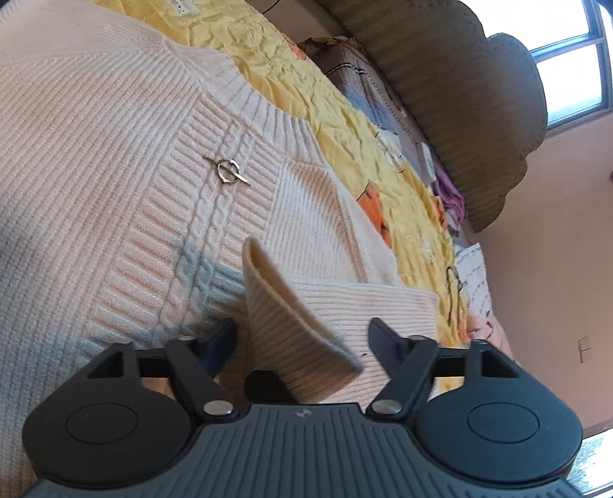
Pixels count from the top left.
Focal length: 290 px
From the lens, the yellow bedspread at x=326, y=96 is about 0.385 meters away.
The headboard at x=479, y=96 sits 1.028 meters from the camera.
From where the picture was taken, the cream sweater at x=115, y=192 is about 0.116 meters away.
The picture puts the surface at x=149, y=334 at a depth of 0.113 meters.
